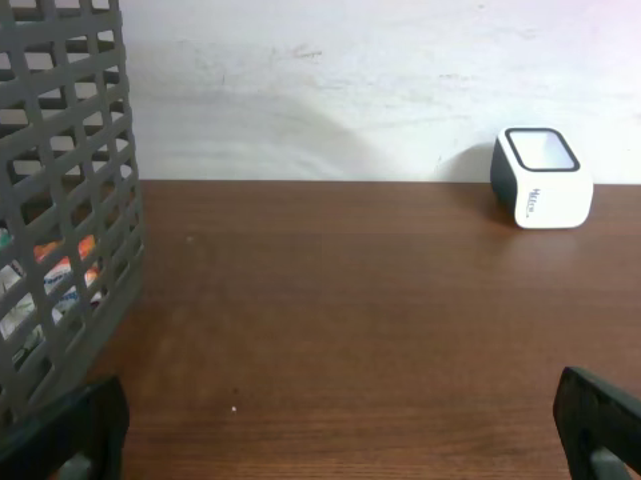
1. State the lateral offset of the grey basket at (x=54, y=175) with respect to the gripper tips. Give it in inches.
Roughly 5.5 in to the left.
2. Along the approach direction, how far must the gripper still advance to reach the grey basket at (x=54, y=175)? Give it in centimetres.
Approximately 13.1 cm.
